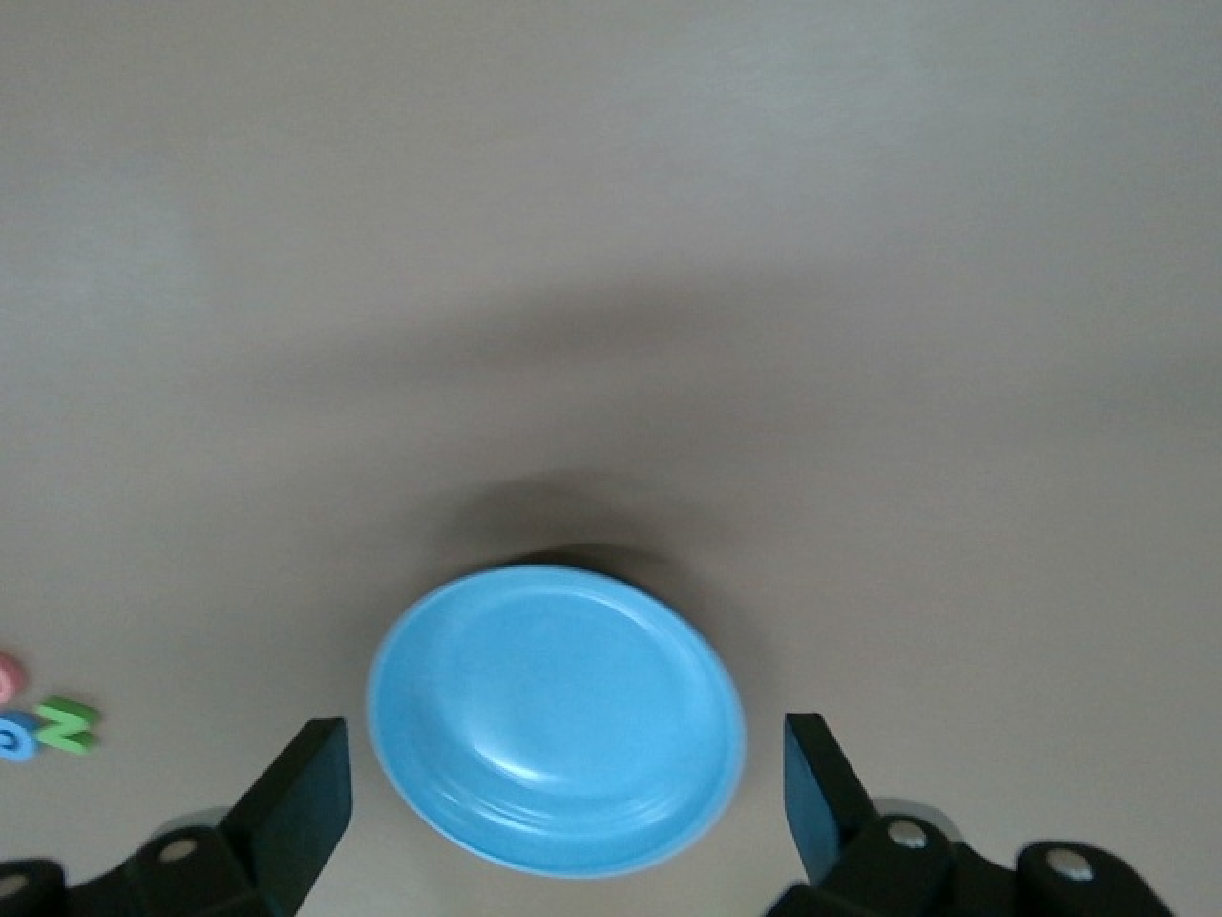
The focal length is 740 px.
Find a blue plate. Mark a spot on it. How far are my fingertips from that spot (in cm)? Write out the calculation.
Where the fingertips would meet: pixel (566, 730), depth ≈ 16.4 cm
Blue plate: pixel (558, 721), depth ≈ 40.4 cm
Forward = object depth − fingertip depth = 40.4 − 16.4 = 24.0 cm
Right of the fingertips ≈ -2.0 cm
Down from the fingertips ≈ 8.2 cm
Distance = √(forward² + right² + down²) = √(24.0² + (-2.0)² + 8.2²) = 25.4 cm
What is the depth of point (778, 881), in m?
0.429
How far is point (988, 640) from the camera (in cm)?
36.7
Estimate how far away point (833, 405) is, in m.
0.338
